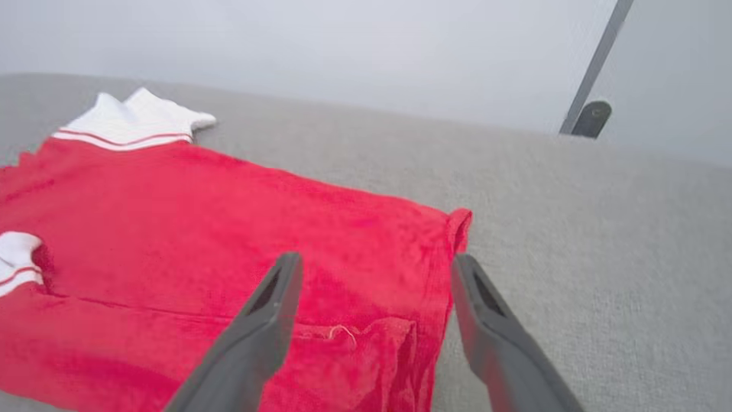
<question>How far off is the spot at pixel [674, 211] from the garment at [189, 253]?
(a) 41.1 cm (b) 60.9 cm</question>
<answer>a</answer>
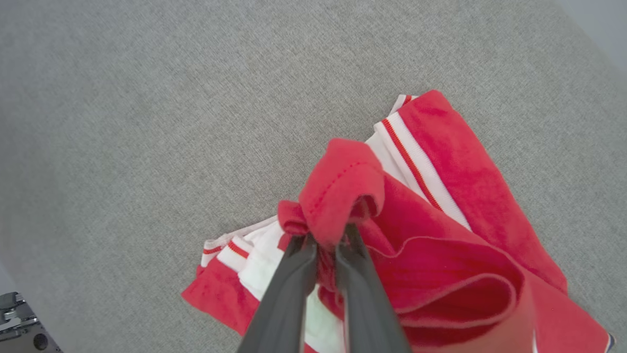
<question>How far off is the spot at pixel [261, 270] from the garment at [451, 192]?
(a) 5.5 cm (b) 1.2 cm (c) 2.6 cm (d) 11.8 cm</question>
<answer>d</answer>
